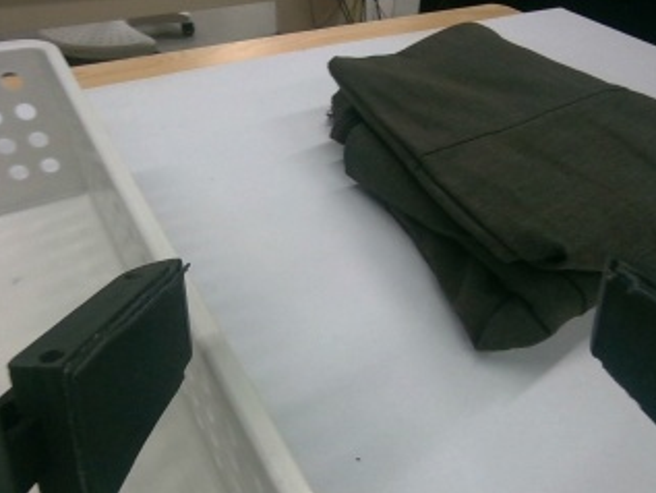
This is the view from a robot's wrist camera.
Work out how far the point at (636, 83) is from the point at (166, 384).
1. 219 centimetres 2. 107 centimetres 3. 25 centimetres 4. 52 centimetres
4.
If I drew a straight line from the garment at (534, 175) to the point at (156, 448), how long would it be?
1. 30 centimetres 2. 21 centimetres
2.
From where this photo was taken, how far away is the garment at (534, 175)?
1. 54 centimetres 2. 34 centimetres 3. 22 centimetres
3.
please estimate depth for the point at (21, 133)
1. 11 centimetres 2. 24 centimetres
2.
